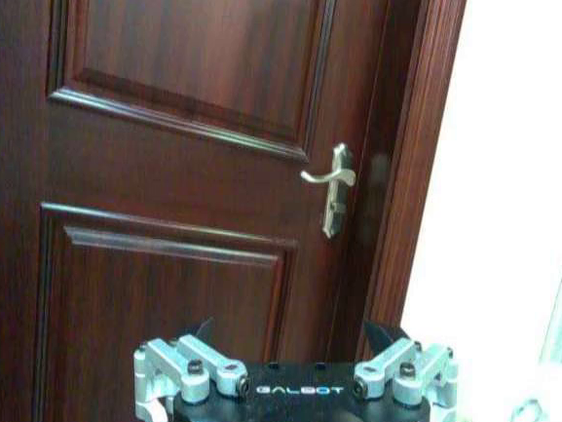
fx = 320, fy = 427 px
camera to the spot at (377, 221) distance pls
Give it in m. 0.625 m
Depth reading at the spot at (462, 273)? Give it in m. 0.706 m
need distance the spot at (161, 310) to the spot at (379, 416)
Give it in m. 0.546 m
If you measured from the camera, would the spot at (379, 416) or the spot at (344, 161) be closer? the spot at (379, 416)
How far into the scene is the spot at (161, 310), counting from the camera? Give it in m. 0.589 m
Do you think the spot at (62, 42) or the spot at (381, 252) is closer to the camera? the spot at (62, 42)
